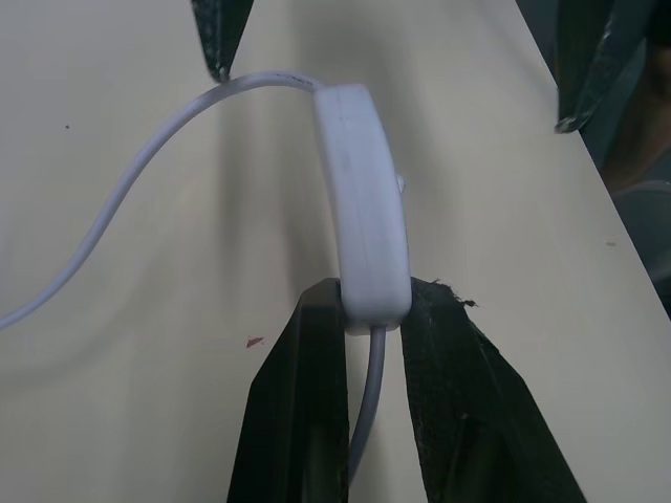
Estimate how far from the lens the switch near (362, 200) is.
Approx. 0.080 meters.
Could you tell me how far apart the switch near (362, 200) and the spot at pixel (266, 305) really are?
Approx. 0.099 meters.
Range to the spot at pixel (592, 179)?
Approx. 0.199 meters.
I want to know how far the spot at pixel (117, 367) is from the camera.
Approx. 0.158 meters.
Checking: how far is the spot at pixel (563, 56) from my camera right now?
Approx. 0.099 meters.
